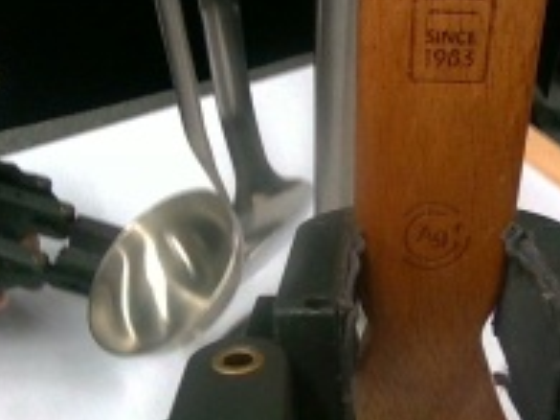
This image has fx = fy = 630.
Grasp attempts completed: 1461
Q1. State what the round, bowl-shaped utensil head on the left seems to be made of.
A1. Shiny metal, likely stainless steel

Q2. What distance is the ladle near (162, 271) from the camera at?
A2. 31.4cm

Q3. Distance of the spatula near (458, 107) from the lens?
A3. 8.3cm

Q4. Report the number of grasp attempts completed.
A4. 1461 grasp attempts

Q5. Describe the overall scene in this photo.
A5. A flat brown utensil with stamped markings stands upright between dark gripper jaws in the foreground. Behind it, a shiny ladle and other metal utensils hang or stand in front of a white surface. The far background is very dark, and some dark mechanical parts are visible at the left edge.

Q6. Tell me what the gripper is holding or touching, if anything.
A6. The gripper's dark jaws appear to be holding a flat wooden utensil with stamped markings.

